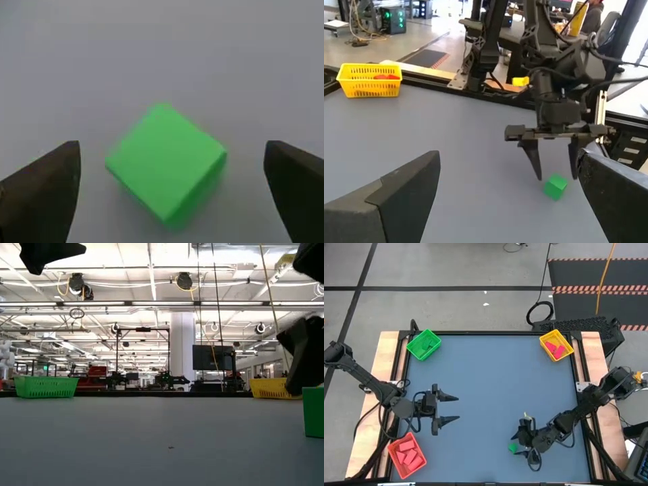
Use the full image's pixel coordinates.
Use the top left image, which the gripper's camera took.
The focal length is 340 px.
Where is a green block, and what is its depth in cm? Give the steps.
Position in the image: (167, 163)
Edges: (138, 199), (196, 126)
Span in pixels = √((196 − 138)² + (199 − 126)²) = 93 px
True span ≈ 3.3 cm
Depth = focal length × true span ÷ span in pixels = 340 × 3.3 ÷ 93 = 12.1 cm
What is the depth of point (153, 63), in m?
0.178
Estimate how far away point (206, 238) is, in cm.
13.4
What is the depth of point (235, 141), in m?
0.150
